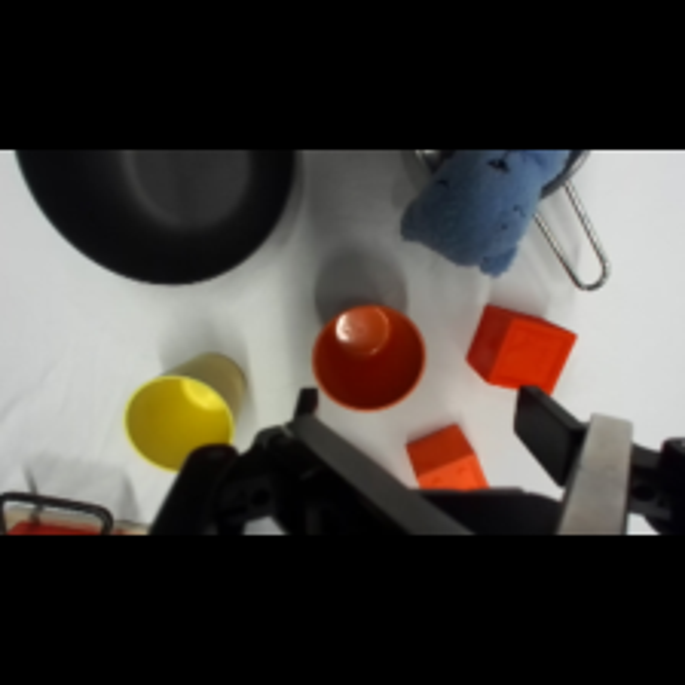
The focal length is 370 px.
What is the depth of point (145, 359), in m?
0.332
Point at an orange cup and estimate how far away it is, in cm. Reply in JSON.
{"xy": [368, 359], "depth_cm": 32.9}
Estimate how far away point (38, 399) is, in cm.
33.9
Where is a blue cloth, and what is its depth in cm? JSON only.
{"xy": [475, 209], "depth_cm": 21.6}
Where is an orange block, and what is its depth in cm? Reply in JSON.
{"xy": [512, 350], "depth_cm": 28.6}
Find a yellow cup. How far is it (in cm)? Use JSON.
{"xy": [197, 405], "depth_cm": 33.8}
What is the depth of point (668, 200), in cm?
30.4
